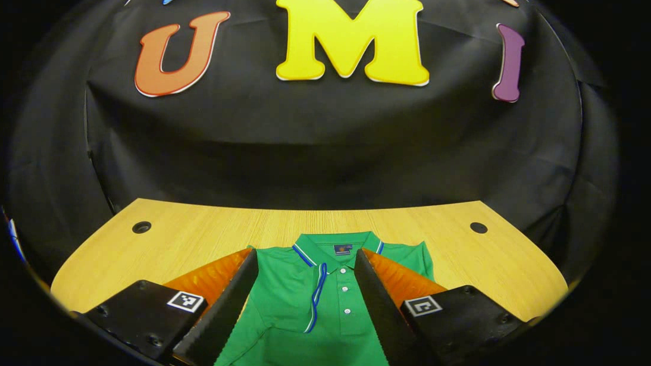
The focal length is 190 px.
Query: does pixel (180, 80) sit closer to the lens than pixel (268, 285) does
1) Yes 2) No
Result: 2)
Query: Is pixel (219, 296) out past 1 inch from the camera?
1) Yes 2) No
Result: 1)
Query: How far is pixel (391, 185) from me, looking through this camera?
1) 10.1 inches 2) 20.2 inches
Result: 2)
